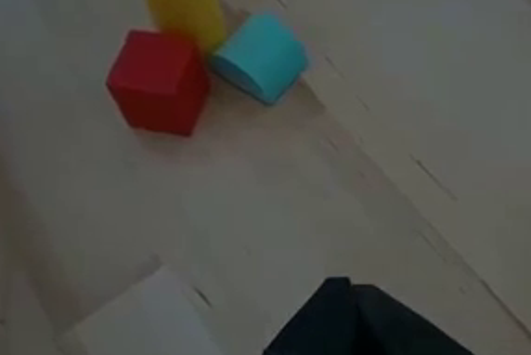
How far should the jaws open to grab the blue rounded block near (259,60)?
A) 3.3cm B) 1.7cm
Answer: A
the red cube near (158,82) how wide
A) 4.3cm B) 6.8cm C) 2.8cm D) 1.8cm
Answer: A
